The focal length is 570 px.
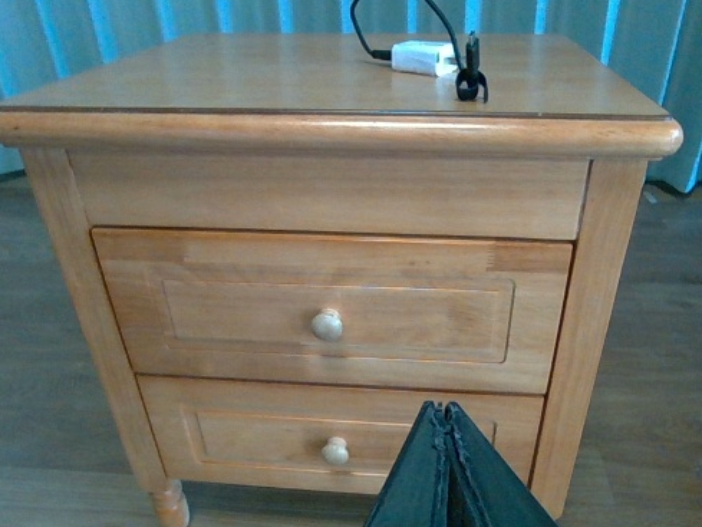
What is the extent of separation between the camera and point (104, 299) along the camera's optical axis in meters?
0.490

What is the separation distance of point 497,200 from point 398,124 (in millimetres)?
89

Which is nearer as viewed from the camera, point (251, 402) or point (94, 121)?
point (94, 121)

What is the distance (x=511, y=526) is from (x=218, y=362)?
1.526 ft

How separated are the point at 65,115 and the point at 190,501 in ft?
1.624

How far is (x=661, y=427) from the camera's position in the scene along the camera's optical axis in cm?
77.1

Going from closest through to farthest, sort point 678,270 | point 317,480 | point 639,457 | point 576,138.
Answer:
point 576,138, point 317,480, point 639,457, point 678,270

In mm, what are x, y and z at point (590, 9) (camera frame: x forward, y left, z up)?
(1240, -525, 556)

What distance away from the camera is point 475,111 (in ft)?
1.245

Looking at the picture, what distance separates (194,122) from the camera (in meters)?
0.396

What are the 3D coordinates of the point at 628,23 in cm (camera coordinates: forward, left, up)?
(125.3, -61.6, 53.3)

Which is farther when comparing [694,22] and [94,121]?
[694,22]

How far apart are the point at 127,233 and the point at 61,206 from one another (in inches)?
2.13

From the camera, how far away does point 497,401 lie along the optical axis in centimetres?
49.1

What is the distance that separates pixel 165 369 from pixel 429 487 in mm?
486

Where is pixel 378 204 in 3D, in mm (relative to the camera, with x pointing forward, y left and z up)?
(416, -20, 42)

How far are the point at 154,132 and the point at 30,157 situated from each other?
10.9cm

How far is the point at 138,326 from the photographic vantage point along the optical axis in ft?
1.636

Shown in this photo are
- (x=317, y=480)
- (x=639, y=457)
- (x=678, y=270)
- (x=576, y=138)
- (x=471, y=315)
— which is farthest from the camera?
(x=678, y=270)

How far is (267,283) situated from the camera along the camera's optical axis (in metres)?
0.458

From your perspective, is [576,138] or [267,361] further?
[267,361]

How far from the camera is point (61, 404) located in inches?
34.28

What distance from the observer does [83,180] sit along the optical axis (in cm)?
44.1
